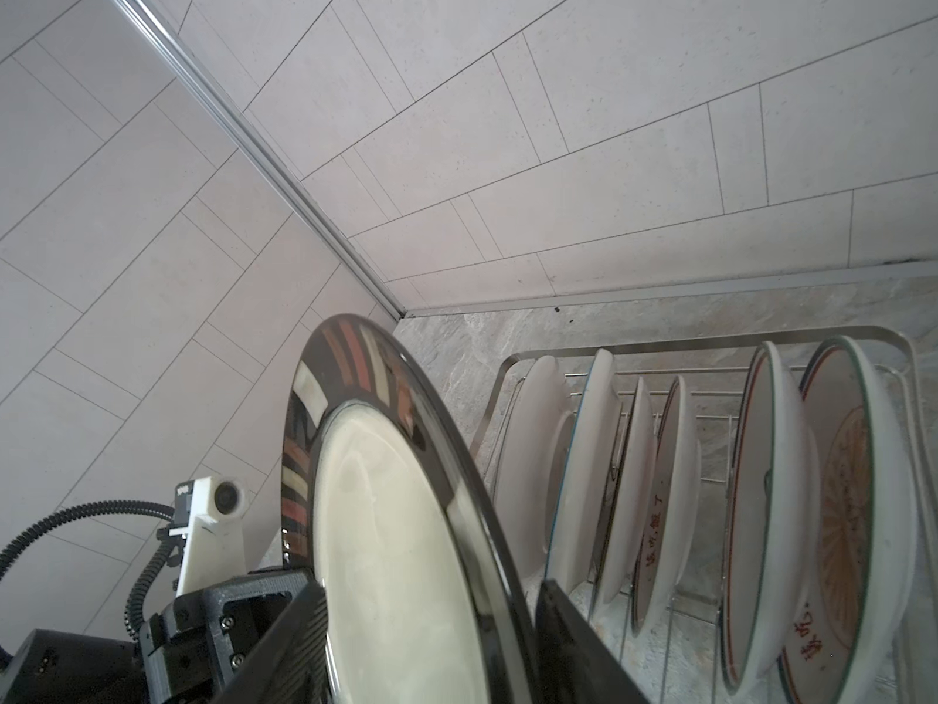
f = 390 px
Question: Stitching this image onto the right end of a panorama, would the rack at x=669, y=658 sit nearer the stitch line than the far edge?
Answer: No

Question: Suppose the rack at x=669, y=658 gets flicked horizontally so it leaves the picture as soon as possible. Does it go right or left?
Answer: Right

